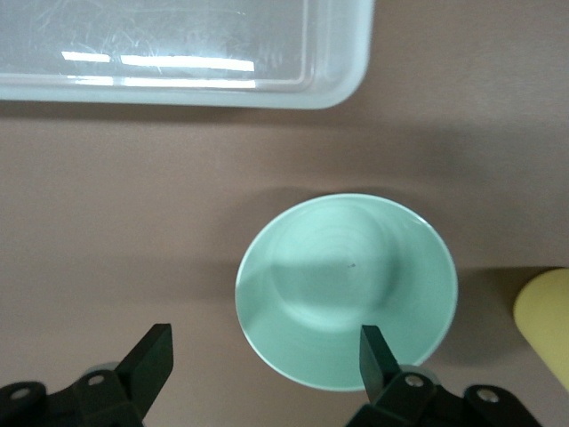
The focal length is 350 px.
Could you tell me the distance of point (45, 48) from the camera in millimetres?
193

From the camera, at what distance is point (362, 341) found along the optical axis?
146 mm

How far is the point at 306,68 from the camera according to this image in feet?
0.637

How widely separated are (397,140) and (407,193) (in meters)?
0.033

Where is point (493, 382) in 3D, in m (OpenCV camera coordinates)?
(0.153, 0.122, 0.252)

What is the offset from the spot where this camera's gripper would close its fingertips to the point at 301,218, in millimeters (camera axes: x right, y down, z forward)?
(20, -62, 55)

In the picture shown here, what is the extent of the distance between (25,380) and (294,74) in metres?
0.294

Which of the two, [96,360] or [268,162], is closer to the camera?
[268,162]

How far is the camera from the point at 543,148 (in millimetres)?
204

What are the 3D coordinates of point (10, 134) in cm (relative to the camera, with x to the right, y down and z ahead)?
(-16.7, -5.0, 20.6)

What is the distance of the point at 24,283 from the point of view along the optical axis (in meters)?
0.235

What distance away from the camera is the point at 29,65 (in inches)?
7.71

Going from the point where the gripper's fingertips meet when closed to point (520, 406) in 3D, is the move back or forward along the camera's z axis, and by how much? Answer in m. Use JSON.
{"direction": "back", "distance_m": 0.070}

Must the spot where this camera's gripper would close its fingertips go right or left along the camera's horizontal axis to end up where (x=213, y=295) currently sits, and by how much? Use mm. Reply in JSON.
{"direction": "left", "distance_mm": 40}

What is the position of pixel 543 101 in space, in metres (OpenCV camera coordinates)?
(0.148, -0.066, 0.197)

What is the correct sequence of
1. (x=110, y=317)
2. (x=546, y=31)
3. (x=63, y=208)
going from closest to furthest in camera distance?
(x=546, y=31) < (x=63, y=208) < (x=110, y=317)

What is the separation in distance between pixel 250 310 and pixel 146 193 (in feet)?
0.320

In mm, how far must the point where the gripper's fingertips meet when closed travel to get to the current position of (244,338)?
87

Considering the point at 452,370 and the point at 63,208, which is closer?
the point at 63,208

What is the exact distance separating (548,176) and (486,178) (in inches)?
1.48

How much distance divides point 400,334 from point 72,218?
0.725 feet

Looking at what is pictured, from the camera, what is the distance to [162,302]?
238 millimetres

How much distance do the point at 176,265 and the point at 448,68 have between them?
20.5cm

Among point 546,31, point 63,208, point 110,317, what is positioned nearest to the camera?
point 546,31

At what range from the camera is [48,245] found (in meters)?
0.227

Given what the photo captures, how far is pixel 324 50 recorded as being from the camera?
19.1 cm
